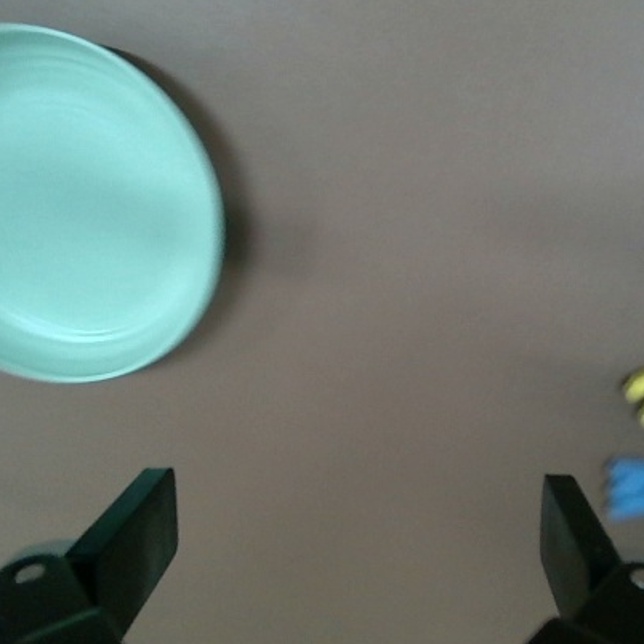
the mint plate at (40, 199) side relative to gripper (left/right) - Left
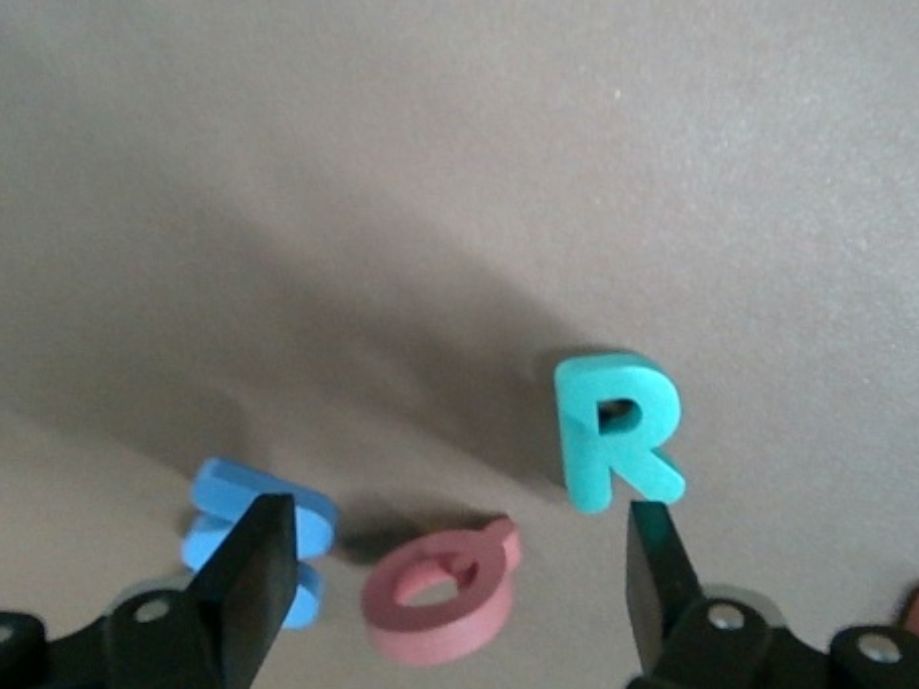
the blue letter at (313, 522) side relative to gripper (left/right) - Left
